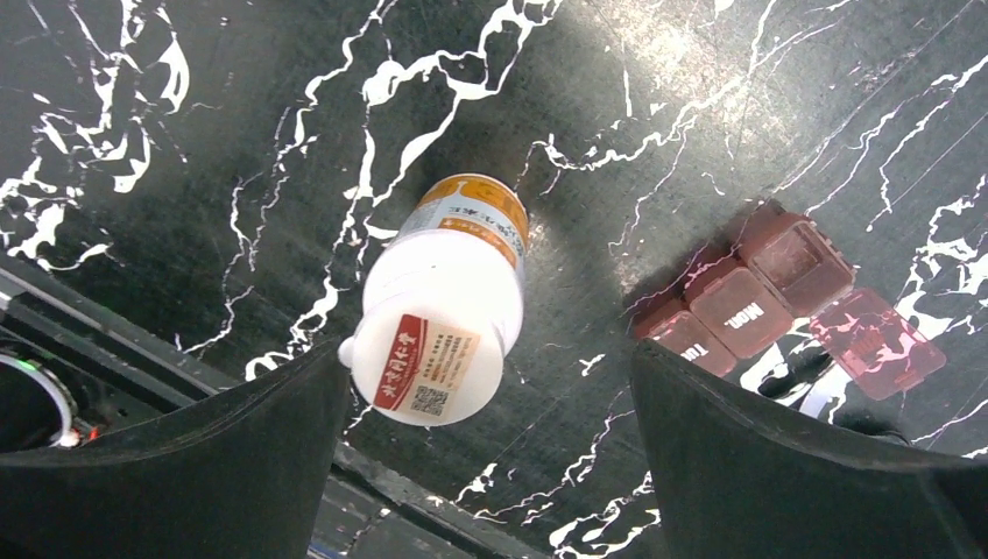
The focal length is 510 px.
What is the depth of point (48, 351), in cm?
27.7
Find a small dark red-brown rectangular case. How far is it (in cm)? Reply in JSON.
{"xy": [746, 297], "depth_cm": 20.6}
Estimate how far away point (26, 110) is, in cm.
22.1
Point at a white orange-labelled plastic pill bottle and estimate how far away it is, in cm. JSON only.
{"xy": [437, 315], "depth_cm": 12.4}
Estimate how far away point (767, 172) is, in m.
0.20
